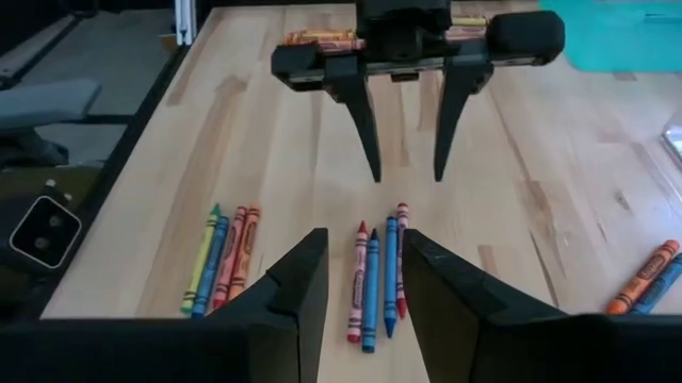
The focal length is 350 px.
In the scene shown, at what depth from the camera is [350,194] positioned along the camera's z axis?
301mm

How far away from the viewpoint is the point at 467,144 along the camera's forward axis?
332mm

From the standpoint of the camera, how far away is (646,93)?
0.366m

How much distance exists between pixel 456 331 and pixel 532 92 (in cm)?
38.5

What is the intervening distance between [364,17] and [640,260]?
26.3 centimetres

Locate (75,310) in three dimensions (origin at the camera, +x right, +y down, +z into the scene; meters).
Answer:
(-0.188, 0.087, 0.245)

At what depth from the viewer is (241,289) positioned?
24.7 cm

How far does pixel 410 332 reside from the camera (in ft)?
0.750

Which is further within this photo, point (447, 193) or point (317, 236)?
point (447, 193)

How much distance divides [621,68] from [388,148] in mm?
297

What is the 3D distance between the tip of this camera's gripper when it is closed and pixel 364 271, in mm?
147

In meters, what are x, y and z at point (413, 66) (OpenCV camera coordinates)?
(0.052, -0.084, 0.235)

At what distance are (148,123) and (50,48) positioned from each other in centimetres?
248.1

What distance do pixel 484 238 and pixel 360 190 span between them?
107mm

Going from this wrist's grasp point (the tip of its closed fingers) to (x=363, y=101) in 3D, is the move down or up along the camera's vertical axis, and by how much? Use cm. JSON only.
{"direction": "up", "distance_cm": 7.8}

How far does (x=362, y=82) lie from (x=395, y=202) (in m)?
0.110

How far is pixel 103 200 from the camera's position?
30.6cm

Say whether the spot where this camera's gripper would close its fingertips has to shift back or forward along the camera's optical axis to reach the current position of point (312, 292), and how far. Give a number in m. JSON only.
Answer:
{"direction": "back", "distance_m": 0.040}

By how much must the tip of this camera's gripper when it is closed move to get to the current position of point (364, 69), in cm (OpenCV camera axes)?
(0.8, -10.1, 12.7)

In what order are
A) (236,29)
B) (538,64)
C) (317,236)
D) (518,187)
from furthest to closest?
1. (236,29)
2. (518,187)
3. (538,64)
4. (317,236)

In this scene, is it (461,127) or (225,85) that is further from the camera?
(225,85)

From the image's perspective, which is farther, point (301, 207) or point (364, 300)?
point (301, 207)

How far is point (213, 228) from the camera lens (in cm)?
27.8

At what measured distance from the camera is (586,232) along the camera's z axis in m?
0.268

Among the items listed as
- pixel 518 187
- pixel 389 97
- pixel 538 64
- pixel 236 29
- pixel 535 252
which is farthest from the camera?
pixel 236 29

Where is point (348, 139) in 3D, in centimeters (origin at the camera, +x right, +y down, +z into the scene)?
(1.1, -4.9, 34.2)

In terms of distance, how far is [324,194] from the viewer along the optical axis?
0.302m
